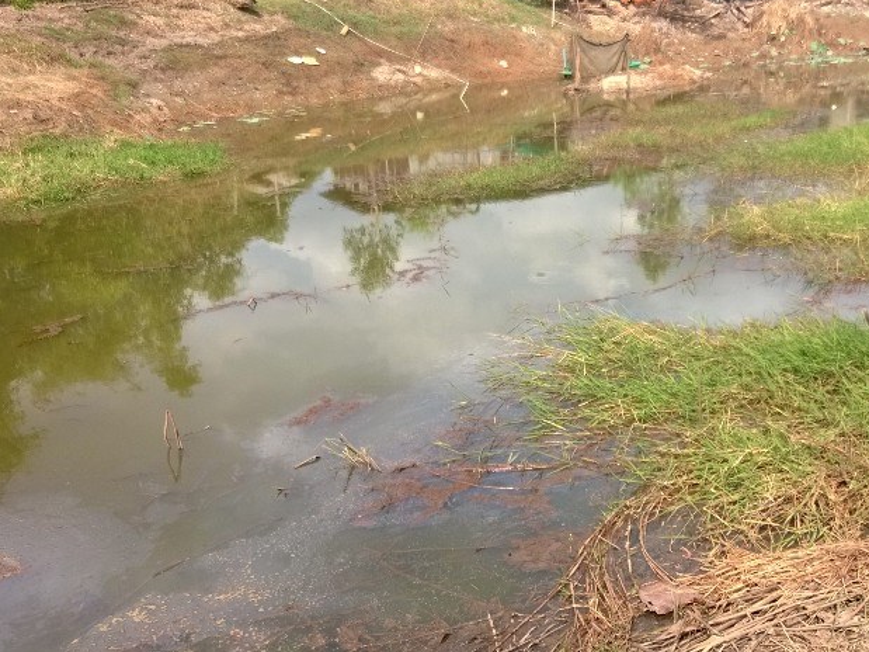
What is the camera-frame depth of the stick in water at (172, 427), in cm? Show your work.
Edges: (164, 411), (182, 450)
True span parallel to the image plane ≈ 27.0 cm
Apparent span = √((182 − 164)² + (450 − 411)²) = 43 px
Focal length ≈ 850 px
Distance from the camera = focal length × true span / apparent span = 850 × 27.0 / 43 = 533.7 cm
